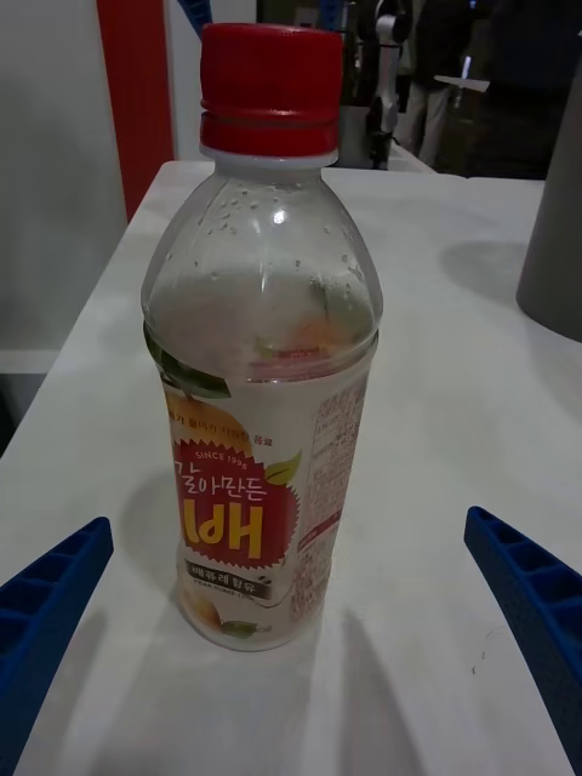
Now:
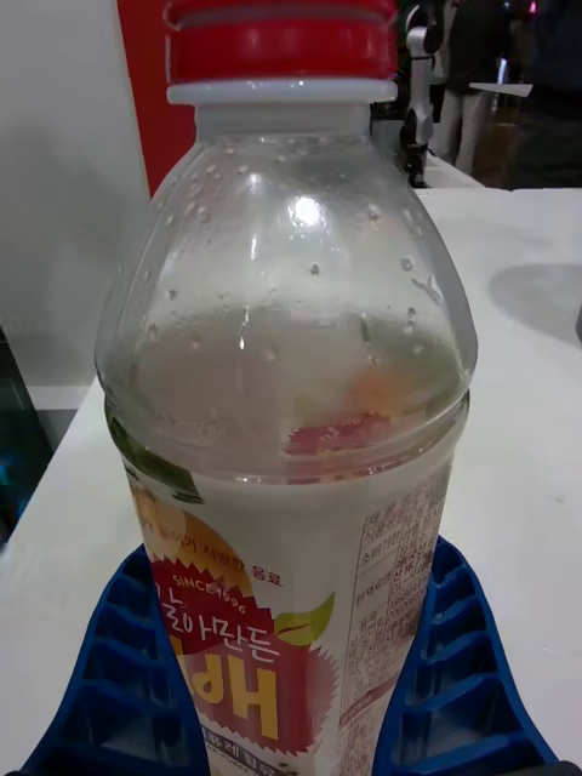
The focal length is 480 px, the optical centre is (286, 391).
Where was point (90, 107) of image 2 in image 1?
[62, 69]
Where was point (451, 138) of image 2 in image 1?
[415, 129]
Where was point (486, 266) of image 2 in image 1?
[439, 242]
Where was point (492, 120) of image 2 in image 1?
[455, 115]
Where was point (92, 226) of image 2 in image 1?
[62, 191]
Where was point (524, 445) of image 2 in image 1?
[461, 383]
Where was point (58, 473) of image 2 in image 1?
[55, 395]
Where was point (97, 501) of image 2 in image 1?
[93, 416]
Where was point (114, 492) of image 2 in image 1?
[107, 410]
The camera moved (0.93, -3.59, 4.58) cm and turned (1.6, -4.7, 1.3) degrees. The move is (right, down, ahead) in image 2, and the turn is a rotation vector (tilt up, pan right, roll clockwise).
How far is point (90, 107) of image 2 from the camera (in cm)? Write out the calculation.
In image 1: (62, 69)
Lens distortion: too large to triangulate
Estimated depth ~ 85.7 cm
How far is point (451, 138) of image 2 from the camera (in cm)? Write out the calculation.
In image 1: (415, 129)
Lens distortion: small
With the camera's turn undone = (415, 129) rotated by (-1.6, 4.7, -1.3) degrees = (450, 137)
Parallax in x = 450 - 451 = -1 px, too small to triangulate
Estimated depth ~ 292.3 cm
